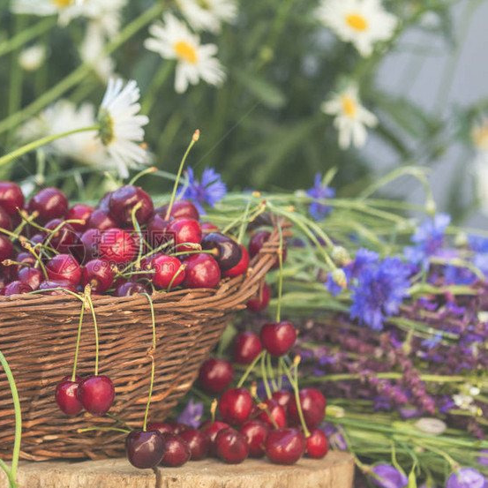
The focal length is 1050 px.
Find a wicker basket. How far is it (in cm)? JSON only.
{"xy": [52, 360], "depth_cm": 48.8}
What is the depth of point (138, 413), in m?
0.525
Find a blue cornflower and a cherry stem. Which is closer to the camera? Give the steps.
Blue cornflower: at (379, 292), depth ≈ 57.6 cm
Cherry stem: at (152, 362), depth ≈ 49.4 cm
Compare the depths: 49.4 < 57.6
Closer to the camera: cherry stem
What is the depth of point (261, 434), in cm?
54.5
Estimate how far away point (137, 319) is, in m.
0.484
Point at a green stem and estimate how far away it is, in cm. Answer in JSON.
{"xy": [15, 404], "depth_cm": 42.4}
